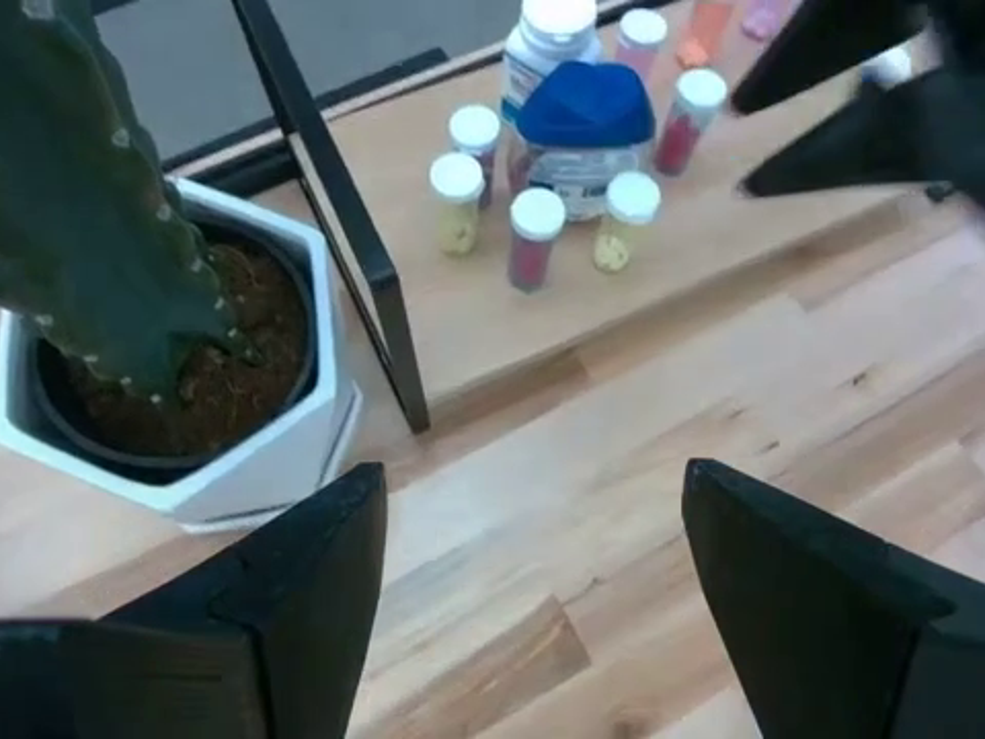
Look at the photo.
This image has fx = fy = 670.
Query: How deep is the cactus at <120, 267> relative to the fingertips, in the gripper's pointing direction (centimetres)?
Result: Moving straight along its axis, the tool tip reaches the level of the cactus at <120, 267> after 8.2 cm.
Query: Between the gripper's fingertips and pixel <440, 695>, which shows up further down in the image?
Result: Pixel <440, 695> is further down in the image.
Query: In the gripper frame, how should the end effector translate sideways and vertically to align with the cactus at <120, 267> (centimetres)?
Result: In the gripper frame, pointing the fingers straight at the cactus at <120, 267> calls for a shift of 10.7 cm left and 2.2 cm up.
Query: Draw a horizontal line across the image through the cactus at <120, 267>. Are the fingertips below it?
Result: Yes.
